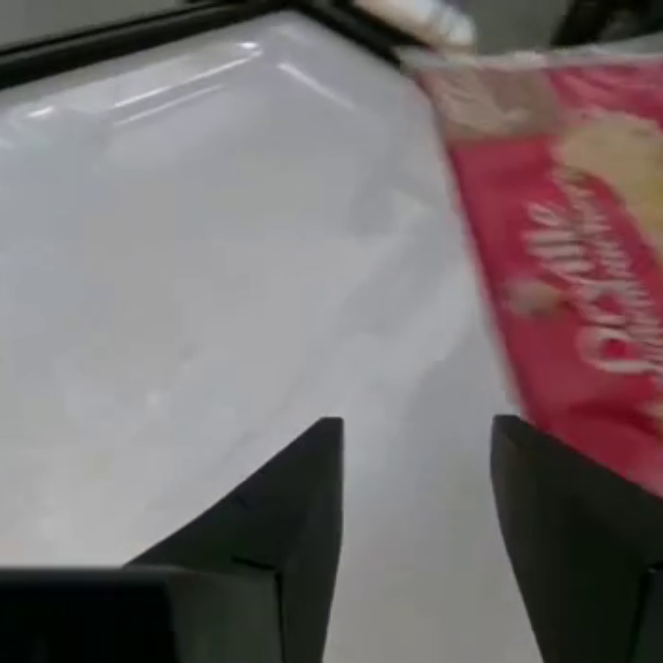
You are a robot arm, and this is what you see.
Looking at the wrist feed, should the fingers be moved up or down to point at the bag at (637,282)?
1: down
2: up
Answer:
2
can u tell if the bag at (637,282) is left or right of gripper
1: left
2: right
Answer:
2
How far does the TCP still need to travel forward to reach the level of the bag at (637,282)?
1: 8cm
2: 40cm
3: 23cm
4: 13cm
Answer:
1
